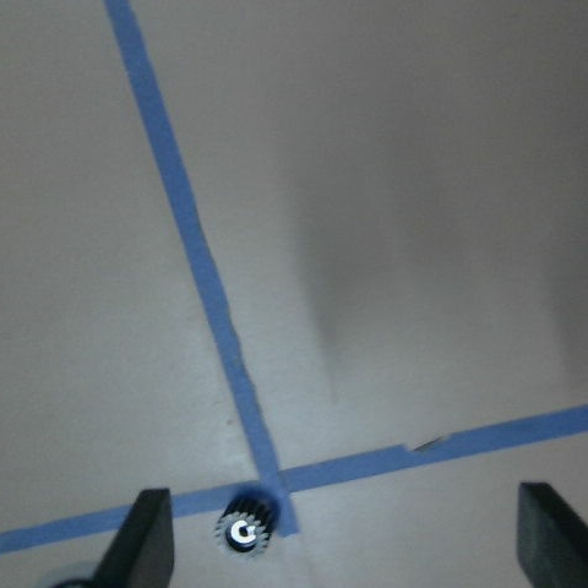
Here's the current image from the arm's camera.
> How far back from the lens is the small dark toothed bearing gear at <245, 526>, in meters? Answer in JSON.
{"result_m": 0.226}
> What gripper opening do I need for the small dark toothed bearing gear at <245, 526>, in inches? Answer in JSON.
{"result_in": 0.8}
